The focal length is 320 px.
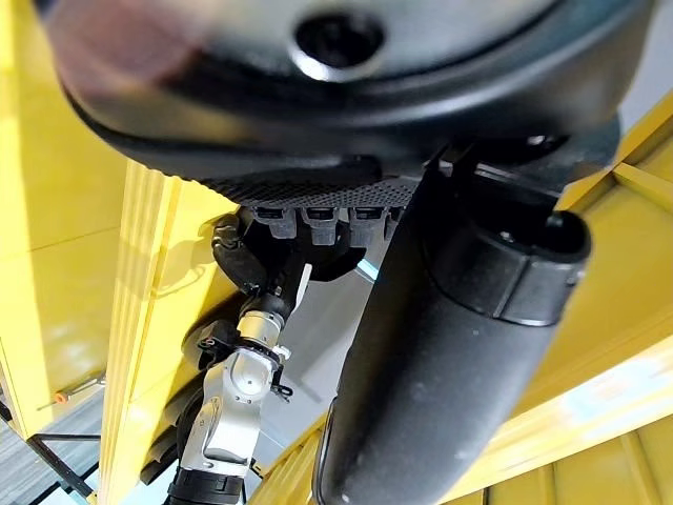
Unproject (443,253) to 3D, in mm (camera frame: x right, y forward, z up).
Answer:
(17, 61, 2)

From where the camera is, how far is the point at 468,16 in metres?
0.040

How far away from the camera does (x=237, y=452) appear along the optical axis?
29.4 centimetres

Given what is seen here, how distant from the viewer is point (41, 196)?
588 millimetres

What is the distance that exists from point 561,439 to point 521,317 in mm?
259

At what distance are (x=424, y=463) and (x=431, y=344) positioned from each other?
3.6 cm

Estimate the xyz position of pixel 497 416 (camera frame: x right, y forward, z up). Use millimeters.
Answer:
(34, 74, -34)

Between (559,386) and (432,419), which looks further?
(559,386)

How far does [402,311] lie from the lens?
6.9cm

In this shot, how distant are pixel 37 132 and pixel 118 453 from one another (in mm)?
668

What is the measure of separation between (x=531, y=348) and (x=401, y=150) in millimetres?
47

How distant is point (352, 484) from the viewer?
0.309 feet

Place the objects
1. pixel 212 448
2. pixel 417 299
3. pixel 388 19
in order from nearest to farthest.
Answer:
pixel 388 19, pixel 417 299, pixel 212 448

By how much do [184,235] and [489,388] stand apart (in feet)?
1.238

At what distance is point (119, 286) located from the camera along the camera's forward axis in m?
0.418

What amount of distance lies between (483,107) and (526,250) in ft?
0.080

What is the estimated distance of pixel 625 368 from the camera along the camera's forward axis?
0.208 meters

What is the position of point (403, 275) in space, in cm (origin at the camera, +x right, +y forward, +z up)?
(1.1, 6.8, -0.2)

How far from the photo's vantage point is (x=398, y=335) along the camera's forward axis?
0.232ft

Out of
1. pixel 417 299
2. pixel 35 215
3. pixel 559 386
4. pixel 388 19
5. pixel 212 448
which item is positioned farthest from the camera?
pixel 35 215

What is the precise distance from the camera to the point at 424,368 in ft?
0.227

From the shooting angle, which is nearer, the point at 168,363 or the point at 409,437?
the point at 409,437

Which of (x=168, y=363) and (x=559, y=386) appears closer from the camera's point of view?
(x=559, y=386)
